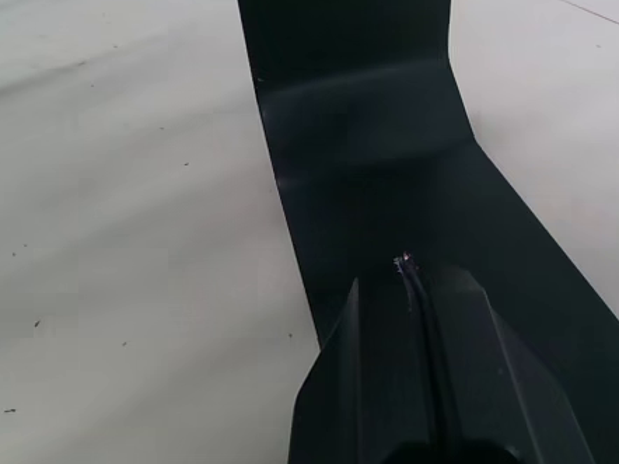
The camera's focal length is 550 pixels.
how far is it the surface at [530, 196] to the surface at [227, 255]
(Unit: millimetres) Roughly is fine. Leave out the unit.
72

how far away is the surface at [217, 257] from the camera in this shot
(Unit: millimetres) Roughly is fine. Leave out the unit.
126

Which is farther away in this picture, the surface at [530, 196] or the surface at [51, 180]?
surface at [51, 180]

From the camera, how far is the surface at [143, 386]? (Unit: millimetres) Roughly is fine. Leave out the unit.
107

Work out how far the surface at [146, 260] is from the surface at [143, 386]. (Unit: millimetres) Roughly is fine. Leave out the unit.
32

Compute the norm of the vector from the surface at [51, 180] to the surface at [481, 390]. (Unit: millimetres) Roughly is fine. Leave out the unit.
132

